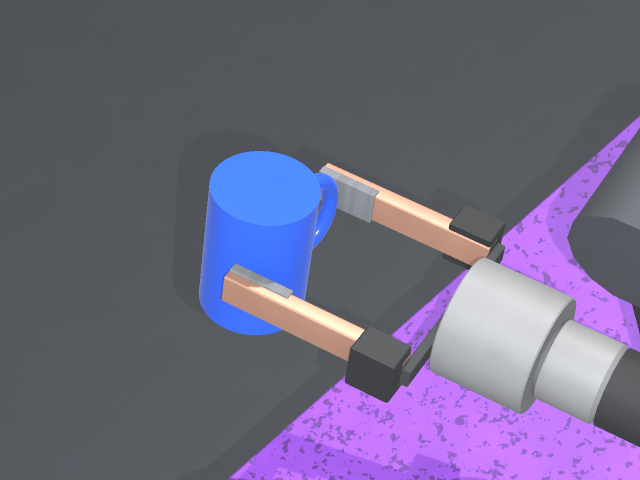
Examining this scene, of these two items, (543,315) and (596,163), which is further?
(596,163)

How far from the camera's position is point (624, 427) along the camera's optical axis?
108.3 centimetres

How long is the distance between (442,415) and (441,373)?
0.533 feet

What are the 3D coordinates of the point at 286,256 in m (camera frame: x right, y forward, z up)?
(-0.020, 1.125, -0.010)

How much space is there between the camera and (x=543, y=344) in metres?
1.08

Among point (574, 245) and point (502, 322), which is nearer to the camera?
point (574, 245)

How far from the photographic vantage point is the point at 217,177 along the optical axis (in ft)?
3.70

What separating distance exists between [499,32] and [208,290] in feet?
4.21

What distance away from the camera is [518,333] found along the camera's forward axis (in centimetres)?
108.4

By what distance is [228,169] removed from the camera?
1.13m

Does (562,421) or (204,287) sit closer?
(204,287)

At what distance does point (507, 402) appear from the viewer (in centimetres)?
110.2

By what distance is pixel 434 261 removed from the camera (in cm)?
218.2

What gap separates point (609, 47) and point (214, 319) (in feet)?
4.18

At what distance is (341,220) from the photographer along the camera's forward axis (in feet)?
7.33

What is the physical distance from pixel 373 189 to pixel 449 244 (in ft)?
0.19

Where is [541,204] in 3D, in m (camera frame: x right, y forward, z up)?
(0.157, 1.369, 0.025)

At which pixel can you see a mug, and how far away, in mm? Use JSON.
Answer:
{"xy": [262, 229], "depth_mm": 1105}
